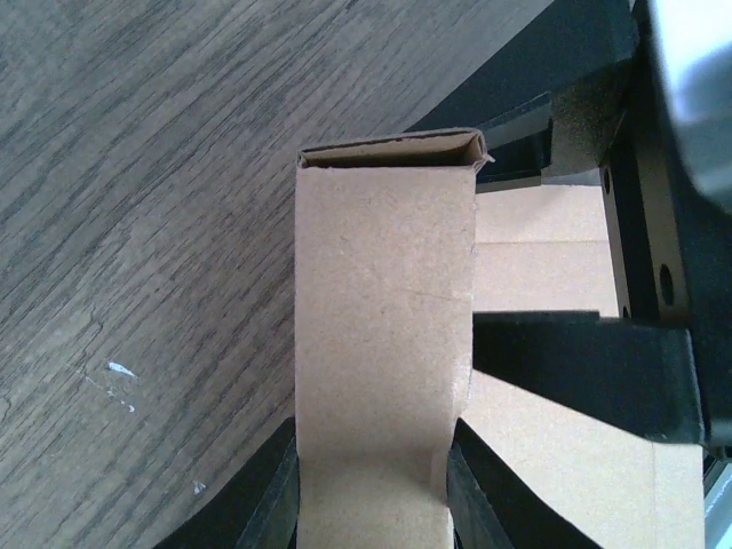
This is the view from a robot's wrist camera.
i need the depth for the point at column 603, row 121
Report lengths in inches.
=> ~3.9 in
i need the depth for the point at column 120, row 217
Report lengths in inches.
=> ~7.3 in
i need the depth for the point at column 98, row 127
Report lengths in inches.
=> ~7.1 in
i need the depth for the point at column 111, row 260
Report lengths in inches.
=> ~7.3 in
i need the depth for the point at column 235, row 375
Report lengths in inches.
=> ~8.0 in
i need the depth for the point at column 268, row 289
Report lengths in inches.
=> ~8.0 in
